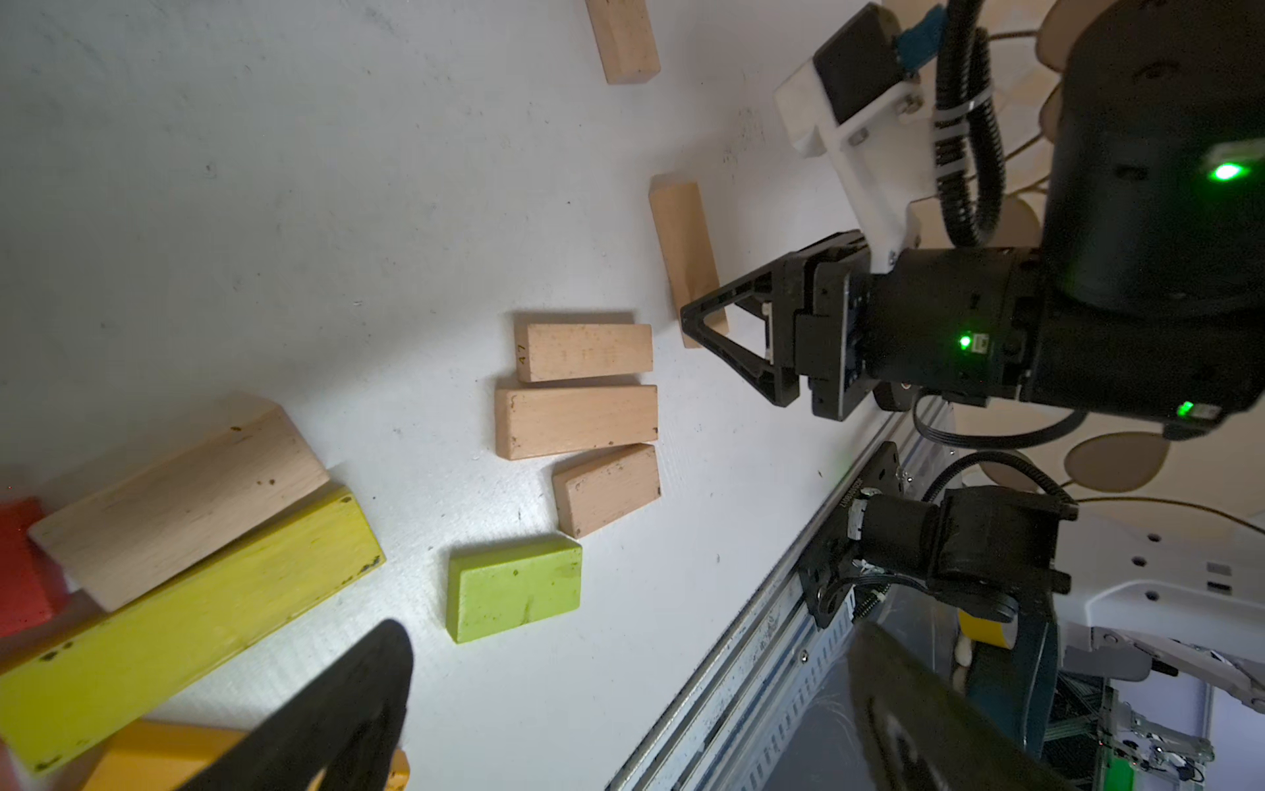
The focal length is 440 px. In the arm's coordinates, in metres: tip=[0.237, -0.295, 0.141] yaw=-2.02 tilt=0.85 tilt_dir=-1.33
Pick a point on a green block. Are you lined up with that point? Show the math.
Green block: at (511, 586)
Where the gripper would land if lowered straight down: (443, 529)
Offset right in the image ≈ 0.024 m
Offset up in the image ≈ -0.025 m
Image right, in the arm's axes = (cos(yaw), sin(yaw)) = (cos(-2.02), sin(-2.02)) = (-0.434, -0.901)
Image up, in the arm's axes = (-sin(yaw), cos(yaw)) = (0.901, -0.434)
Move = offset right · image right + offset up · image up = 0.024 · (-0.434, -0.901) + (-0.025) · (0.901, -0.434) = (-0.033, -0.011) m
New position = tip + move = (0.237, -0.295) + (-0.033, -0.011) = (0.204, -0.306) m
Length of the move = √((-0.033)² + (-0.011)²) = 0.035 m
Lined up (within 0.02 m)? 0.035 ≥ 0.02, so no
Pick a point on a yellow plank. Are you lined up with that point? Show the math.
Yellow plank: at (116, 663)
Where the gripper would land if lowered straight down: (443, 529)
Offset right in the image ≈ -0.091 m
Offset up in the image ≈ -0.018 m
Image right, in the arm's axes = (cos(yaw), sin(yaw)) = (cos(-2.02), sin(-2.02)) = (-0.434, -0.901)
Image up, in the arm's axes = (-sin(yaw), cos(yaw)) = (0.901, -0.434)
Move = offset right · image right + offset up · image up = -0.091 · (-0.434, -0.901) + (-0.018) · (0.901, -0.434) = (0.023, 0.090) m
New position = tip + move = (0.237, -0.295) + (0.023, 0.090) = (0.260, -0.205) m
Length of the move = √(0.023² + 0.090²) = 0.093 m
Lined up (within 0.02 m)? 0.093 ≥ 0.02, so no
